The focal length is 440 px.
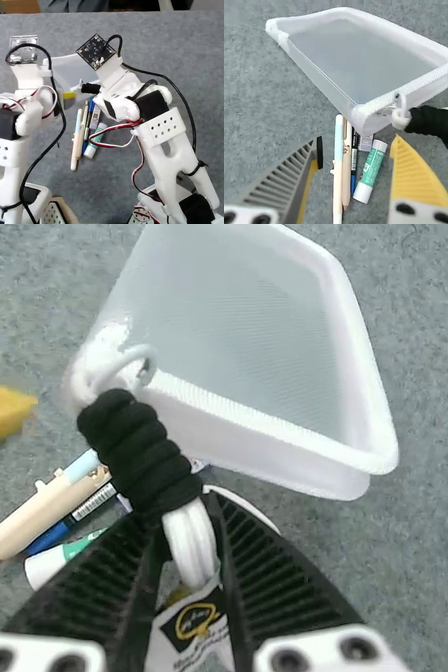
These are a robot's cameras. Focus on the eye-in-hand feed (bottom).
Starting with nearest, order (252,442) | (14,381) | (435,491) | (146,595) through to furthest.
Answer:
(146,595), (252,442), (14,381), (435,491)

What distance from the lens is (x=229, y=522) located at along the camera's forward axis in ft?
0.362

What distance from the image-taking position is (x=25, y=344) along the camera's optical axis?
10.59 inches

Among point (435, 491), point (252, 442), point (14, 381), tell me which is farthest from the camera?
point (435, 491)

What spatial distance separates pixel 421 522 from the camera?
0.980 feet

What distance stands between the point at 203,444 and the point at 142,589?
70 millimetres

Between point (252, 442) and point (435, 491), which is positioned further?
point (435, 491)

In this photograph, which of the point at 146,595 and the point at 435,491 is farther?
the point at 435,491

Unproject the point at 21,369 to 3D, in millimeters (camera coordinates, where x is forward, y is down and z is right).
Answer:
(267, -47, -122)

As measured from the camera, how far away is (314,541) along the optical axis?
11.18 inches

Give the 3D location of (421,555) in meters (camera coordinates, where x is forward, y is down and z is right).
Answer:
(0.295, 0.071, 0.130)

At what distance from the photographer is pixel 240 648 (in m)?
0.084

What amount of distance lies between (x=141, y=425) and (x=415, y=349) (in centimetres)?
27.1

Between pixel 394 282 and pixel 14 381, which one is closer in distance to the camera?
pixel 14 381

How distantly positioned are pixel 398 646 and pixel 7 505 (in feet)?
0.837

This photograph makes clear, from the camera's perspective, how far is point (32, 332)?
27.1 centimetres

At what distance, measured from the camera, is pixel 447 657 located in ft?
0.949

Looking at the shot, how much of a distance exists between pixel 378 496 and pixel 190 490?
0.222 m

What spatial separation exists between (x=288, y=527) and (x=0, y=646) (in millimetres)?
225

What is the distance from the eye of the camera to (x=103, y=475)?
25.7 centimetres

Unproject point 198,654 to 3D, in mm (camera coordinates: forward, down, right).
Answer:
(123, 57, -7)

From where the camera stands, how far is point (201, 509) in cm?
10.6
